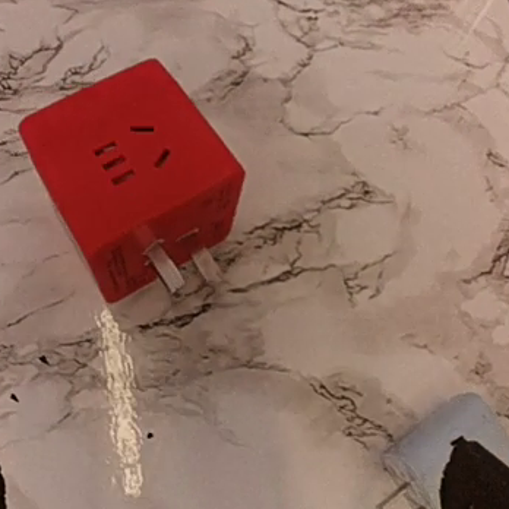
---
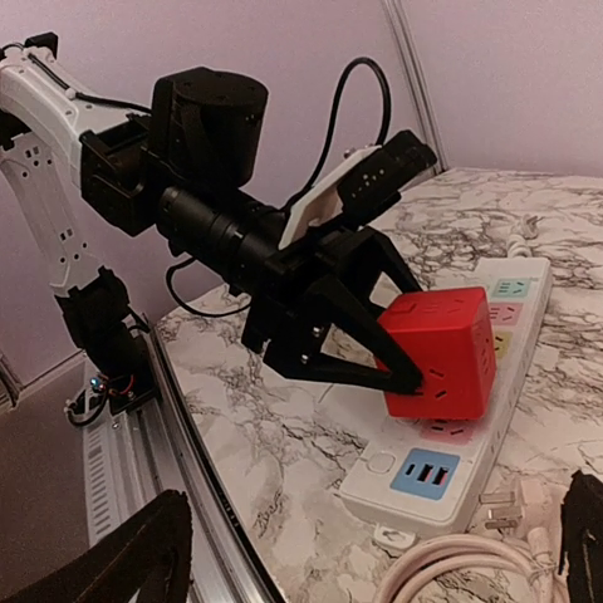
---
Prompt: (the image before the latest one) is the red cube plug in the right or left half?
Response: left

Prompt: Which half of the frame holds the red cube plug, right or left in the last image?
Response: right

